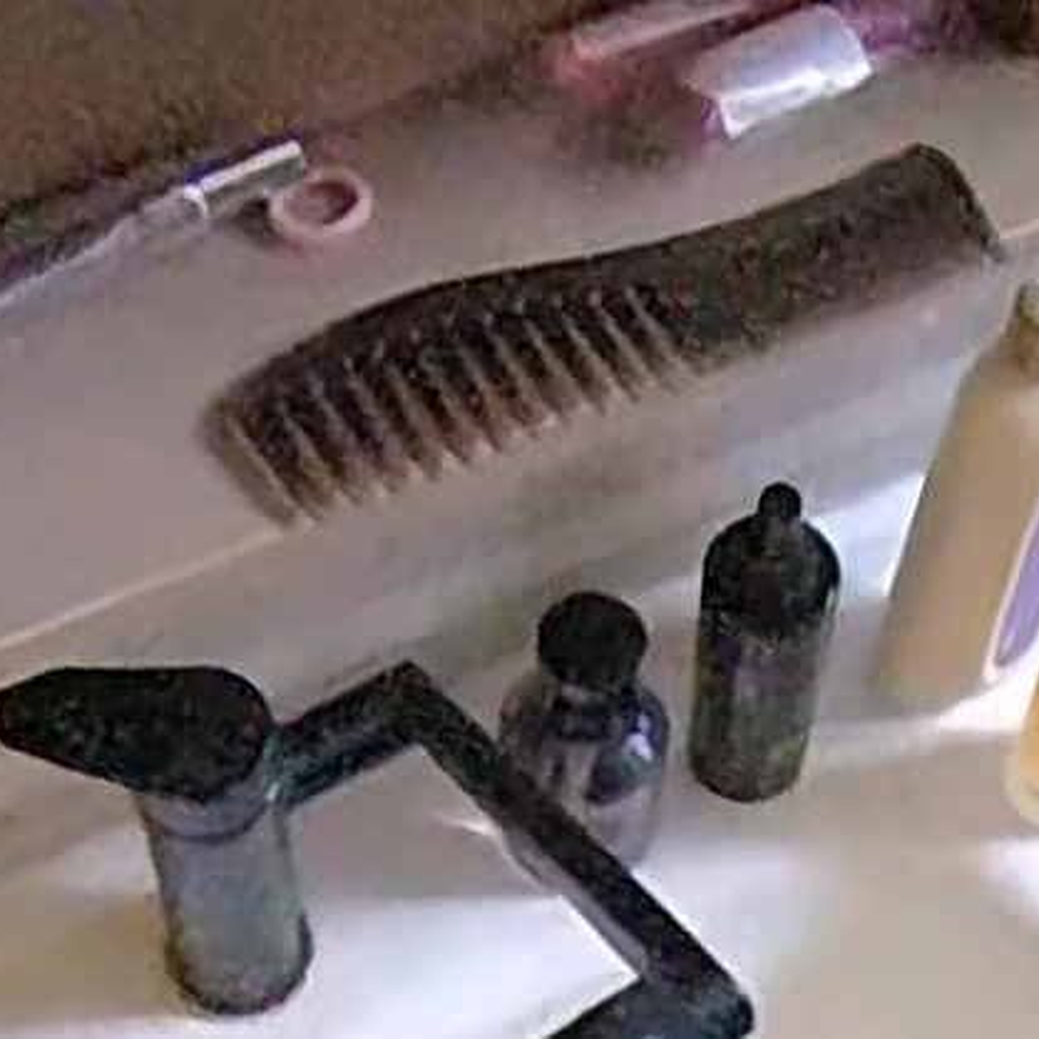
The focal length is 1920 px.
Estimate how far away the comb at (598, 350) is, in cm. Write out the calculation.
Endpoints: (218, 457), (974, 188)
Physical span ≈ 19.1 cm
Span in pixels = √((974 - 218)² + (457 - 188)²) = 802 px
Depth = focal length · physical span / span in pixels = 1920 · 19.1 / 802 = 45.7 cm
